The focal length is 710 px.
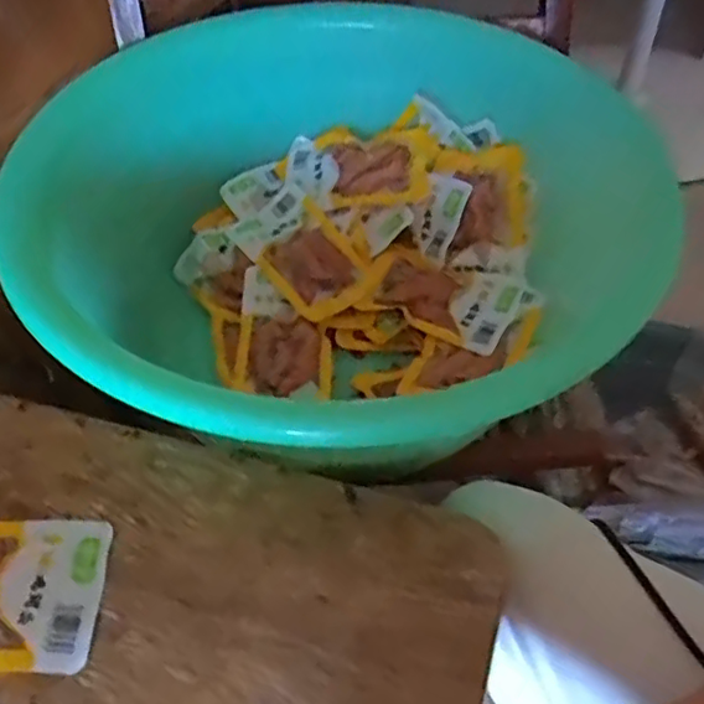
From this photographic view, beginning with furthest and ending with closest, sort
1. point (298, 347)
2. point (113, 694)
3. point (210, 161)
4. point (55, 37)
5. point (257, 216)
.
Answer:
point (55, 37), point (210, 161), point (257, 216), point (298, 347), point (113, 694)

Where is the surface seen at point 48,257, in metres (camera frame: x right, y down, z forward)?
(-0.203, -0.064, 0.478)

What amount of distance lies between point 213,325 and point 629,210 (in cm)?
41.1

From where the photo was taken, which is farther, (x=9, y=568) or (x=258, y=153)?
(x=258, y=153)

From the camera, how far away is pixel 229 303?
0.631 metres

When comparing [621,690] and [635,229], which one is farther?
[635,229]

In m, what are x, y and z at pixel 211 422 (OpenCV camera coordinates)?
(-0.074, 0.037, 0.376)

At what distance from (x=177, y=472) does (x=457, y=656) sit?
0.633 ft

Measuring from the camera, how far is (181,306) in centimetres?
65.6

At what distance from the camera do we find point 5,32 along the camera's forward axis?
2.785 feet

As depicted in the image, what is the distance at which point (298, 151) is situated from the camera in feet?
2.338

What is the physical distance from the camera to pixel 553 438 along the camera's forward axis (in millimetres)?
569

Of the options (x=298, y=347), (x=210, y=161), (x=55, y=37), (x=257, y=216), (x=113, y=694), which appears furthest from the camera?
(x=55, y=37)

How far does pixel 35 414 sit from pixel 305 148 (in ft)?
1.240

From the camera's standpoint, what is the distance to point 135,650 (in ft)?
1.209

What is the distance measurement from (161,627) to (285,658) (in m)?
0.068

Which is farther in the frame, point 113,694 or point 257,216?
point 257,216

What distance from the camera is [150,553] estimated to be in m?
0.401

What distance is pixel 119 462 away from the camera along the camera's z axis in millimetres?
440

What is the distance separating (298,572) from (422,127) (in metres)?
0.456

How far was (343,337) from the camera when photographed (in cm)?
62.6

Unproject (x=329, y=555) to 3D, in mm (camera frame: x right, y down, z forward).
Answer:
(-13, 112, 392)

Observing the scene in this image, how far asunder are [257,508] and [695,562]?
0.562m
